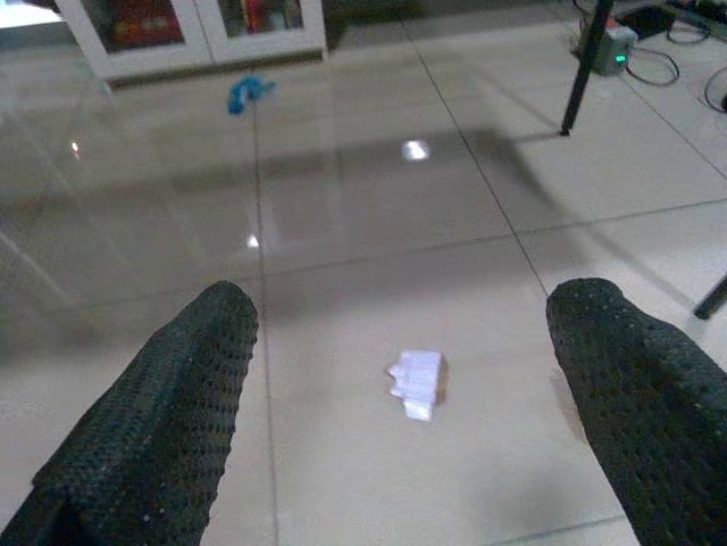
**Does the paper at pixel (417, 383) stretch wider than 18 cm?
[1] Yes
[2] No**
[2]

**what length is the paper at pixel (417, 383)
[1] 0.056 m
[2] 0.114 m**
[2]

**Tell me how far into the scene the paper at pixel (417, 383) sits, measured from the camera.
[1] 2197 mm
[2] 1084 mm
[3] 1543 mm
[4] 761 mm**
[4]

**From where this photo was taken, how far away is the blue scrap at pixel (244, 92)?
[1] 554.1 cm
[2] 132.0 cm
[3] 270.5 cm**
[2]

